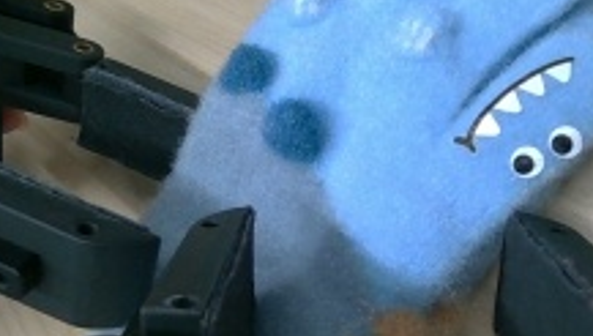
Work out how far the spot at pixel 312,168 is from the camera's viewpoint. Measure in inches. Tell me briefly.
The camera sees the spot at pixel 312,168 at a depth of 4.8 in.
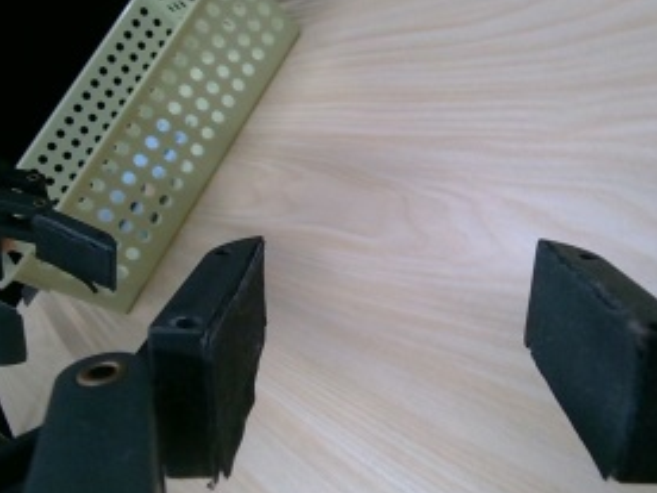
Work out how far the spot at pixel 339,408 is from the camera's viewpoint. Measure in inches. Tell me briefly.
The camera sees the spot at pixel 339,408 at a depth of 8.7 in.
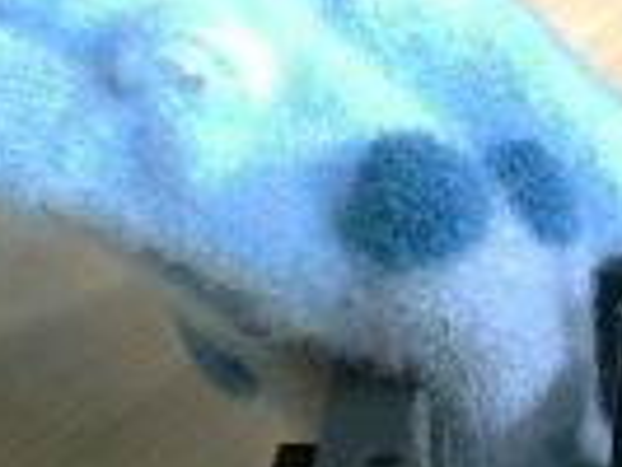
Work out how far the spot at pixel 287,133 is from the camera's viewpoint. Measure in inches. Tell me briefly.
The camera sees the spot at pixel 287,133 at a depth of 3.4 in.
